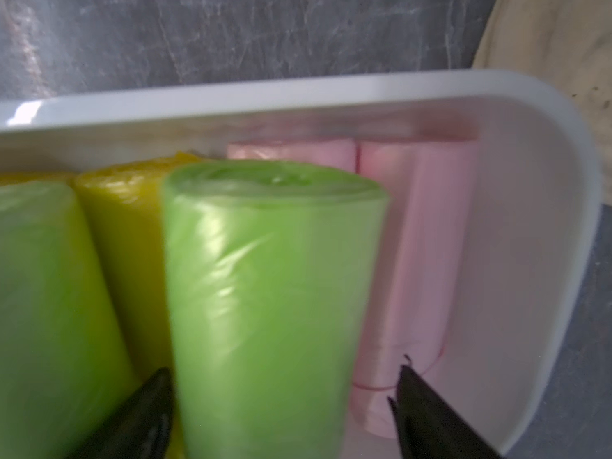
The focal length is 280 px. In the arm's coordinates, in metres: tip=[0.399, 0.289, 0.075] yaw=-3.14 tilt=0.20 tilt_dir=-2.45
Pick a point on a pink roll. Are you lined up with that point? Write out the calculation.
Pink roll: pixel (418, 267)
Where the gripper would land: (265, 291)
Gap right in the image ≈ 0.049 m
Gap up in the image ≈ 0.035 m
Image right, in the arm's axes = (cos(yaw), sin(yaw)) = (cos(-3.14), sin(-3.14)) = (-1.000, -0.002)
Image up, in the arm's axes = (-sin(yaw), cos(yaw)) = (0.002, -1.000)
Move = gap right × image right + gap up × image up = 0.049 × (-1.000, -0.002) + 0.035 × (0.002, -1.000) = (-0.049, -0.035) m
Goal = tip + move = (0.399, 0.289) + (-0.049, -0.035) = (0.350, 0.254) m
Distance to move = √((-0.049)² + (-0.035)²) = 0.060 m
Lined up (within 0.02 m)? 0.060 ≥ 0.02, so no
